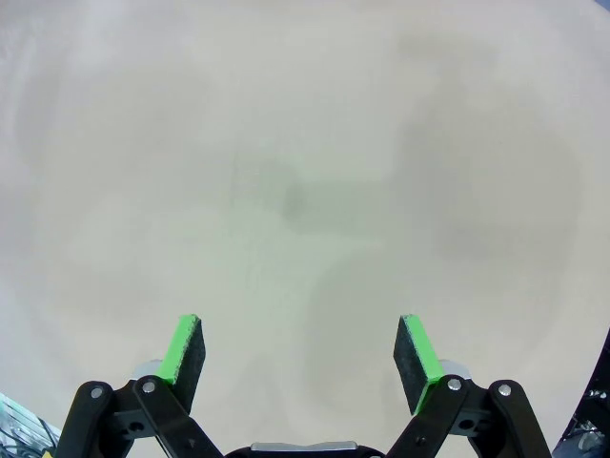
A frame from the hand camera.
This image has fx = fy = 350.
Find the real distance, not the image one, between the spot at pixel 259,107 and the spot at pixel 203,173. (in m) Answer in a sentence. The vector from the spot at pixel 259,107 to the spot at pixel 203,173 has a length of 0.06 meters.
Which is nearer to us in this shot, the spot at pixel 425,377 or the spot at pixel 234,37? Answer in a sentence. From the camera's viewpoint, the closer of the spot at pixel 425,377 and the spot at pixel 234,37 is the spot at pixel 425,377.
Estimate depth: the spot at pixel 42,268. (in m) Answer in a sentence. The spot at pixel 42,268 has a depth from the camera of 0.27 meters.
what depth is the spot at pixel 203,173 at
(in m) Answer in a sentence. The depth at the spot at pixel 203,173 is 0.25 meters.
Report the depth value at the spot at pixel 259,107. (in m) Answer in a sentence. The spot at pixel 259,107 sits 0.24 meters from the camera.
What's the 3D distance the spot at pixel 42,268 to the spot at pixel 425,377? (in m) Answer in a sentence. Measured in 3D, the distance from the spot at pixel 42,268 to the spot at pixel 425,377 is 0.34 meters.
